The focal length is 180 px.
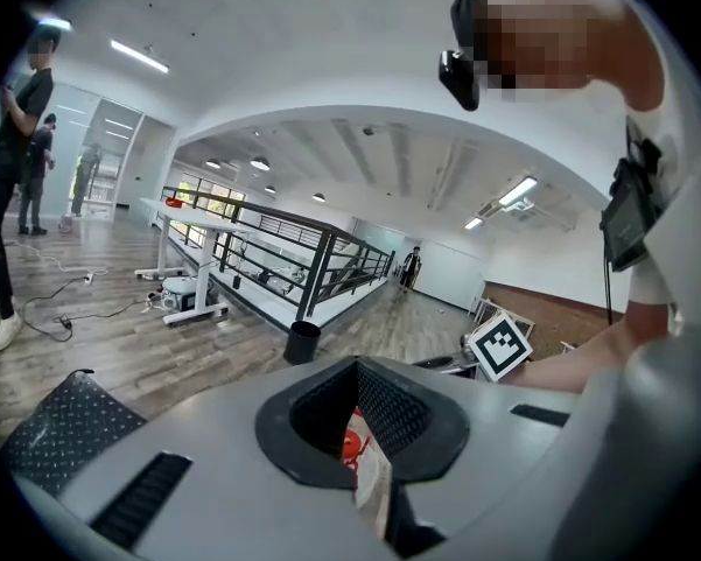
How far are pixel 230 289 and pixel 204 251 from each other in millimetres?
804

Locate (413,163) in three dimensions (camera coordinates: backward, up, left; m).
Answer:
(-3.891, 3.019, -1.633)

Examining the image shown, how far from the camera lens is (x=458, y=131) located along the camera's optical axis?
1.03 m

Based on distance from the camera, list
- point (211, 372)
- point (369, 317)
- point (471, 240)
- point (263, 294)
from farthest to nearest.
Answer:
point (471, 240)
point (369, 317)
point (263, 294)
point (211, 372)

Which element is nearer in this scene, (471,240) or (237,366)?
(237,366)

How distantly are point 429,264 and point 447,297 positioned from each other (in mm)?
1287

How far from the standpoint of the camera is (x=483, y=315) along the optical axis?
471.1 centimetres

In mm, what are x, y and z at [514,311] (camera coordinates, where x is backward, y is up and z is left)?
(-3464, -840, -4148)

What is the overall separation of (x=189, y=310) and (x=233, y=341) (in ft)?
1.40

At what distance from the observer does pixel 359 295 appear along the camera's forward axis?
3.20 m

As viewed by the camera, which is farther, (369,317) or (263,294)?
(369,317)

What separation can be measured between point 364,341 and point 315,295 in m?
0.70

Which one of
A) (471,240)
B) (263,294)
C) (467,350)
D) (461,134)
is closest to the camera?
(467,350)

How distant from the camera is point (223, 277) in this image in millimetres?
1827

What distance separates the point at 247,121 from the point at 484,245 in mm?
7063

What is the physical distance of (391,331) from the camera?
2265 millimetres

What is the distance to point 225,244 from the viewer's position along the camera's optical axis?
5.976ft

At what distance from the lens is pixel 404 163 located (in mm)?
4074

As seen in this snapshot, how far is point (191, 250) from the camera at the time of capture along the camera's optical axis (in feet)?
6.95

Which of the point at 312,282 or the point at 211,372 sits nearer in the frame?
the point at 211,372

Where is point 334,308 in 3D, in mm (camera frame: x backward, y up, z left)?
(-2192, -353, 204)

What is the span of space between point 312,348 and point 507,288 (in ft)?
18.24

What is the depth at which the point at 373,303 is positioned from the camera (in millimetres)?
3301
